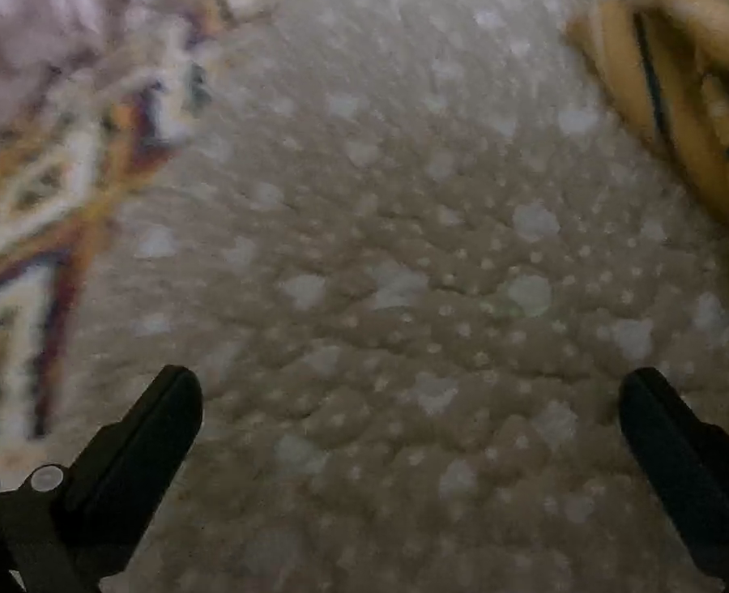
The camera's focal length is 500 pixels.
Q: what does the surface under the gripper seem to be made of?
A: Soft quilted fabric
Q: Where along the depth axis is the spot at [669, 317], counting from the camera, in inches?
A: 4.8
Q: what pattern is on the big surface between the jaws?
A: It has small pale dots and larger whitish blotches on a grey-beige background.
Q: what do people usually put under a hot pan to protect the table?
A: A trivet or heat mat
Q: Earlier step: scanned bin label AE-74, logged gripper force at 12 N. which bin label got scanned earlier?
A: The scanned bin label was AE-74.
Q: whats closer to the camera the patterned blanket at [10, 251] or the beige quilted bed at [398, 251]
A: beige quilted bed
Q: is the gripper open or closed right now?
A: It's open, with the two jaws well apart.
